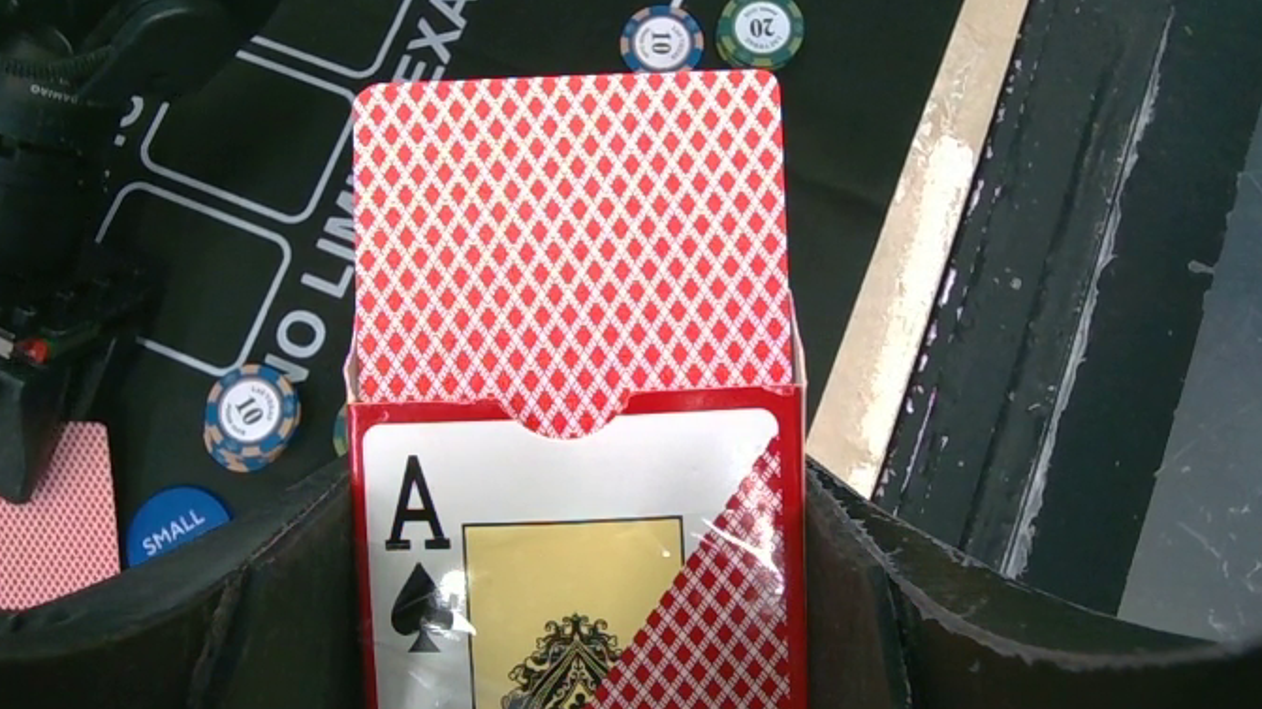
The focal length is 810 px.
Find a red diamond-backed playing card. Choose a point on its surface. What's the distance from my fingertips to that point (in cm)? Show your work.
Where the fingertips would meet: at (584, 456), depth ≈ 14.8 cm
Red diamond-backed playing card: at (578, 409), depth ≈ 11.2 cm
Forward = object depth - fingertip depth = 11.2 - 14.8 = -3.6 cm
Right of the fingertips ≈ 0.1 cm
Down from the fingertips ≈ -1.2 cm
Distance = √(forward² + right² + down²) = √((-3.6)² + 0.1² + (-1.2)²) = 3.8 cm
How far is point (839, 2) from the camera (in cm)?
39.4
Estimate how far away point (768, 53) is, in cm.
38.1
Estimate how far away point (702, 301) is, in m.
0.114
